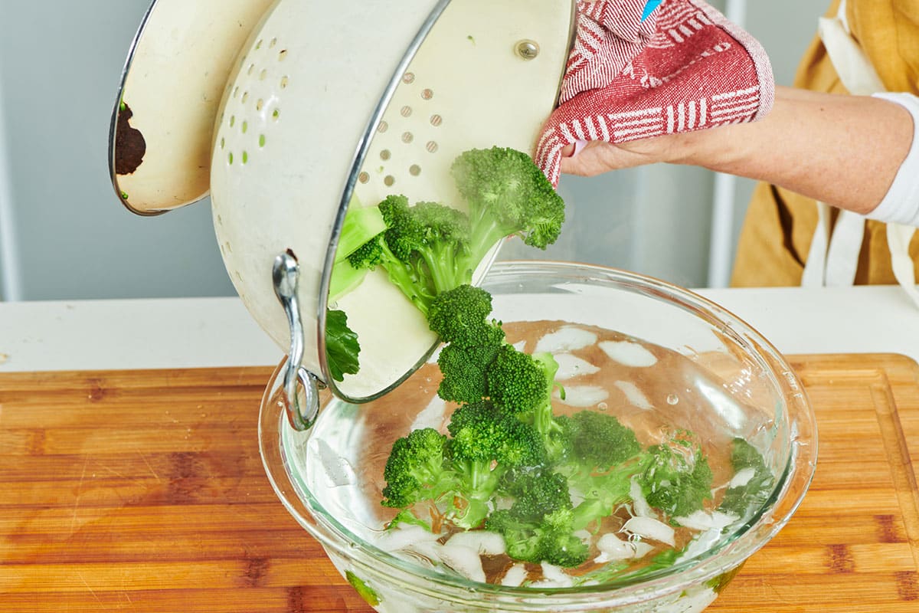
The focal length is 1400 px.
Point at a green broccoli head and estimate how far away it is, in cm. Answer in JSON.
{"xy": [507, 198], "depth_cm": 69.6}
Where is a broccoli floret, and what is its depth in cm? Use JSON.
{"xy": [486, 456], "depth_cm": 72.3}
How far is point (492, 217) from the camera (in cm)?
71.3
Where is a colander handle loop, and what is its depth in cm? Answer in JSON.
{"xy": [295, 355], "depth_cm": 59.4}
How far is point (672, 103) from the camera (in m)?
0.766
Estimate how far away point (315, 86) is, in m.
0.581
